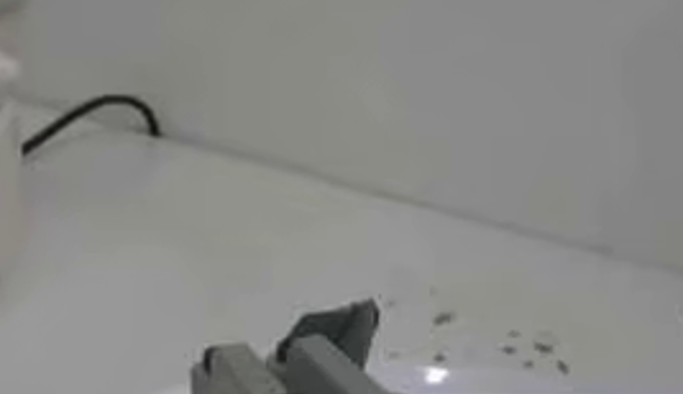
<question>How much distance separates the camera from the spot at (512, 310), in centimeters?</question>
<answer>Depth: 47.4 centimeters.</answer>
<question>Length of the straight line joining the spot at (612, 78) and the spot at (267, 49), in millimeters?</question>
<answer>approx 252 millimeters</answer>
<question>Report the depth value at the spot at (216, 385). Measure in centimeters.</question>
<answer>Around 17.9 centimeters.</answer>
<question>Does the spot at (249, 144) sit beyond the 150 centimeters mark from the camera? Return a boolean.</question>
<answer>False</answer>
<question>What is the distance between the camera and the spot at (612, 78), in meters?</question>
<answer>That's 0.534 meters.</answer>
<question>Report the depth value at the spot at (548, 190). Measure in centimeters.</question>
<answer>Around 57.4 centimeters.</answer>
